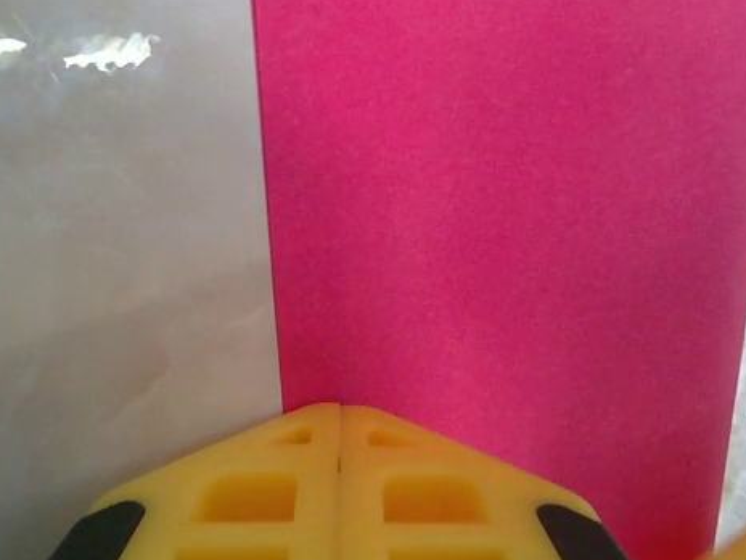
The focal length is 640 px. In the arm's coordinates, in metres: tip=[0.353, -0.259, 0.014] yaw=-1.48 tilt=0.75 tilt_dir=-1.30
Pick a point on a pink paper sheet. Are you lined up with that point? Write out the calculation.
Pink paper sheet: pixel (518, 115)
Where the gripper would land if lowered straight down: (333, 430)
Gap right in the picture ≈ 0.029 m
Gap up in the picture ≈ 0.045 m
Picture right, in the arm's axes = (cos(yaw), sin(yaw)) = (cos(-1.48), sin(-1.48)) = (0.091, -0.996)
Picture up, in the arm's axes = (-sin(yaw), cos(yaw)) = (0.996, 0.091)
Move = gap right × picture right + gap up × picture up = 0.029 × (0.091, -0.996) + 0.045 × (0.996, 0.091) = (0.047, -0.025) m
Target = tip + move = (0.353, -0.259) + (0.047, -0.025) = (0.400, -0.284) m
Length of the move = √(0.047² + (-0.025)²) = 0.053 m
Lined up (within 0.02 m)? 0.053 ≥ 0.02, so no
